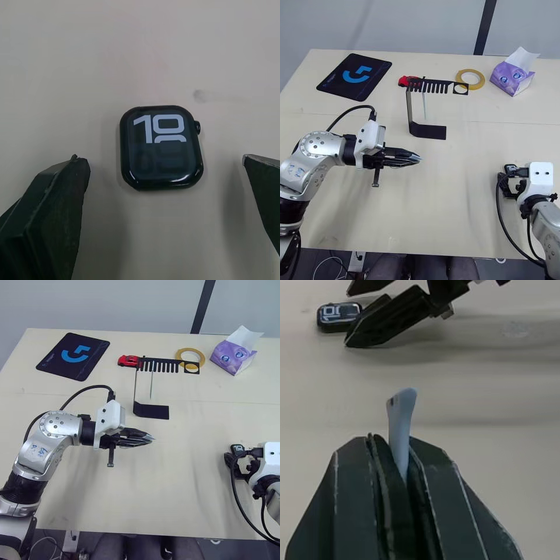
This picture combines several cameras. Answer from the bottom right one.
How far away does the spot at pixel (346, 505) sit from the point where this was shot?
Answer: Roughly 65 millimetres.
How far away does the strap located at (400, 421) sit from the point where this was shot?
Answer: Roughly 76 millimetres.
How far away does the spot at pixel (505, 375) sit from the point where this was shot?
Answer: Roughly 305 millimetres.
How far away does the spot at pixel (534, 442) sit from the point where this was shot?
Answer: Roughly 259 millimetres.
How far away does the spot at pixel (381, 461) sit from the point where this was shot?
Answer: Roughly 76 millimetres.
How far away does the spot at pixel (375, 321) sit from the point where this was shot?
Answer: Roughly 315 millimetres.
